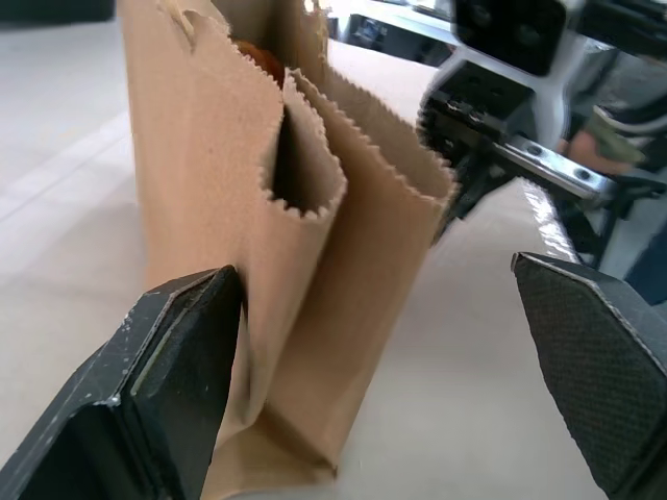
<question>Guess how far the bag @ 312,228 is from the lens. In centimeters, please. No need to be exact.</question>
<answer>Depth: 7 cm.</answer>
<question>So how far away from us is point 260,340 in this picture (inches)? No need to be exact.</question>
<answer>3 in or so.</answer>
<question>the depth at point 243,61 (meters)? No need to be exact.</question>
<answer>It's 0.08 m away.</answer>
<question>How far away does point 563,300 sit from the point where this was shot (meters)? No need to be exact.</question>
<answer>0.08 m from the camera.</answer>
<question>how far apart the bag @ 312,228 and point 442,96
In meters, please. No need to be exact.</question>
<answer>Straight line: 0.13 m.</answer>
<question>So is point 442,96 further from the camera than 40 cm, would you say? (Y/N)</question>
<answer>N</answer>
